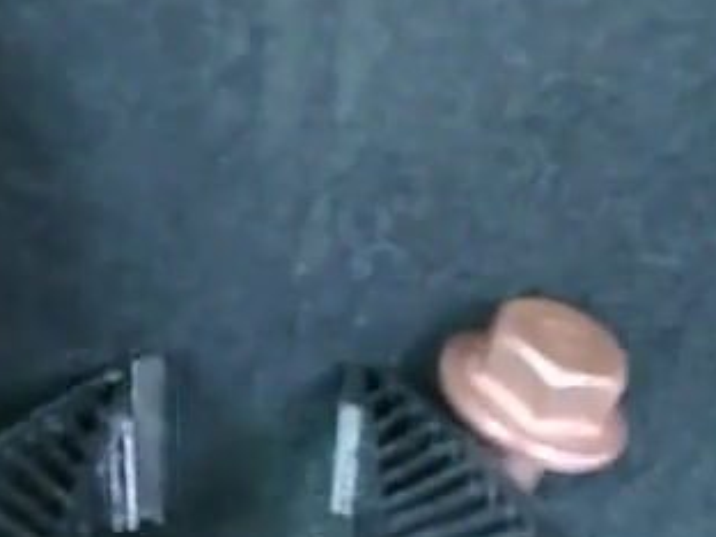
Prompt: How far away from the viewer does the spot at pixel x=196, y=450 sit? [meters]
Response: 0.133 meters

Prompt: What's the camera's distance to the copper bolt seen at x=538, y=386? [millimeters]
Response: 116 millimeters

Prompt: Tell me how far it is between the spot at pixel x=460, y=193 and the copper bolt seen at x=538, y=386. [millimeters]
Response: 22 millimeters

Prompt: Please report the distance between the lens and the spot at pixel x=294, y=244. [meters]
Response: 0.118 meters

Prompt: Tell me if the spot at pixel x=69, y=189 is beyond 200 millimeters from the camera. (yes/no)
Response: no

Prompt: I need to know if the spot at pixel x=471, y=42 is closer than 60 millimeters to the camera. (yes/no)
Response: no

